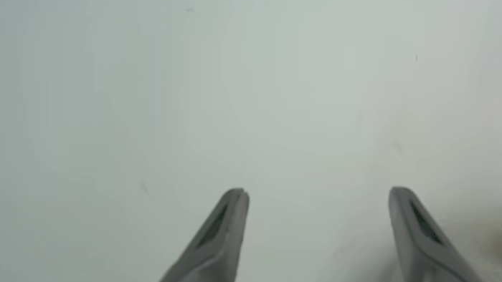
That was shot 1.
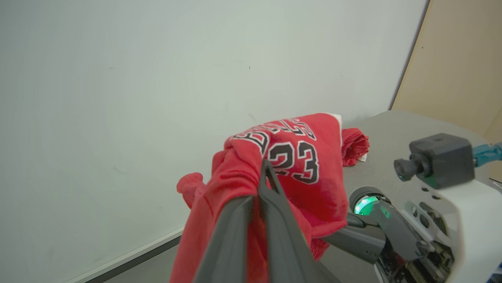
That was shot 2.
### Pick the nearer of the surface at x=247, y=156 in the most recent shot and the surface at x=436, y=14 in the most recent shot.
the surface at x=247, y=156 in the most recent shot

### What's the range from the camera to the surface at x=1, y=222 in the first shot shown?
approximately 48.3 centimeters

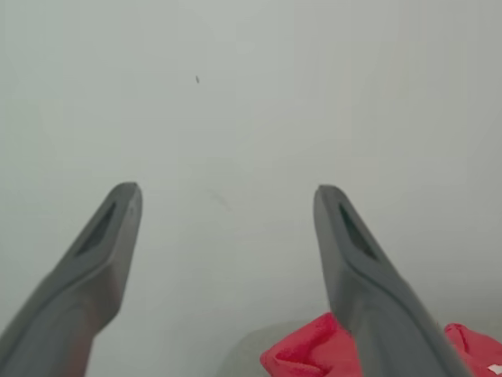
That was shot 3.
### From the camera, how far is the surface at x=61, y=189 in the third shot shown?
approximately 58.1 centimeters

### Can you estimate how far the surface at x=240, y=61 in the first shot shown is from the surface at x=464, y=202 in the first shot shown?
approximately 63.1 centimeters

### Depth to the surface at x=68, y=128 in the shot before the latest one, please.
approximately 39.3 centimeters

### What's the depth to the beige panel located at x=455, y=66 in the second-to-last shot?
approximately 106.1 centimeters

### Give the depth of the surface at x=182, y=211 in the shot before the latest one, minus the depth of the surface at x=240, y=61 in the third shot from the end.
18.6 centimeters

